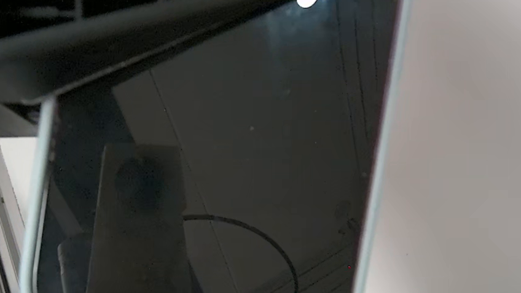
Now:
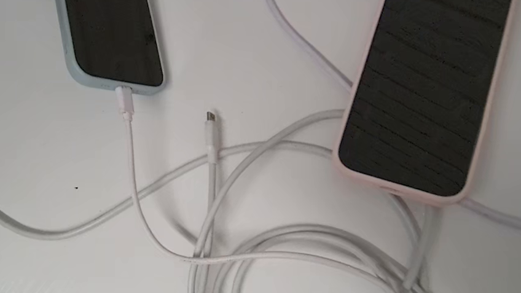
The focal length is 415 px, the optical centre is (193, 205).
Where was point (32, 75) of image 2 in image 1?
hidden
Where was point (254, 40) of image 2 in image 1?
out of view
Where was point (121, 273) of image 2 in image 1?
out of view
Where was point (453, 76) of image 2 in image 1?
out of view
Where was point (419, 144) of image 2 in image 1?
out of view
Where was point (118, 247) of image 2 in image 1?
out of view
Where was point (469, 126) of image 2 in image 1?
out of view
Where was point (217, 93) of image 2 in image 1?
out of view
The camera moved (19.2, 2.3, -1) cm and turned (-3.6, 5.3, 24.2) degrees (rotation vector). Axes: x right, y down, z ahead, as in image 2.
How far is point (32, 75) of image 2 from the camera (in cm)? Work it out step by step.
Match in image 1: hidden, so can't triangulate
Depth by eye: about 34.6 cm
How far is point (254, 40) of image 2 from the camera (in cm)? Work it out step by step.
Match in image 1: out of view, so can't triangulate
Depth by eye: about 30.5 cm
